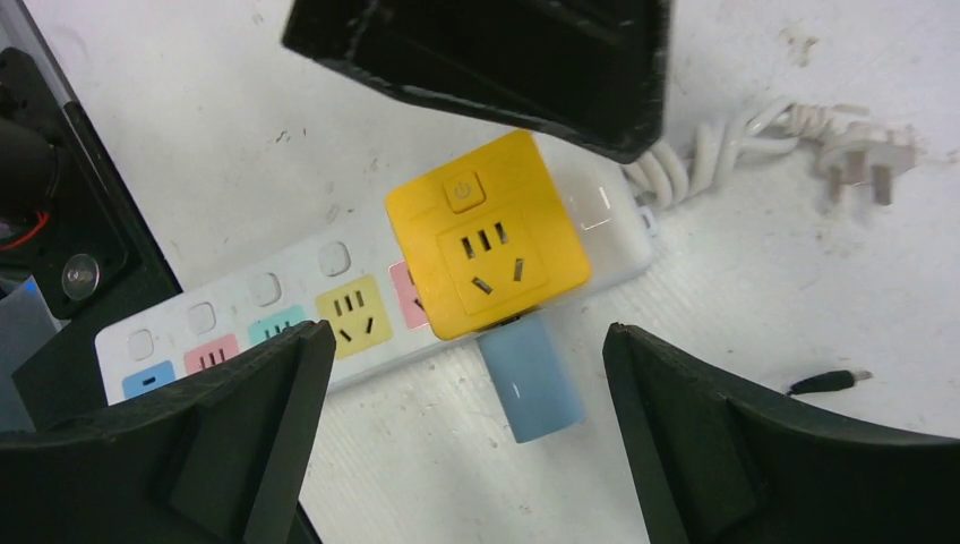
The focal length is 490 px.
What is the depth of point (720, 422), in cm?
8.1
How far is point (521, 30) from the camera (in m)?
0.091
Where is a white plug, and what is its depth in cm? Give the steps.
Position in the image: (868, 153)
Endpoints: (817, 160), (915, 165)
Span in the image = sqrt((915 - 817)^2 + (165 - 160)^2) = 98 px
True span ≈ 4.1 cm
Depth = focal length * true span / span in the image = 490 * 4.1 / 98 = 20.5 cm
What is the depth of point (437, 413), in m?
0.260
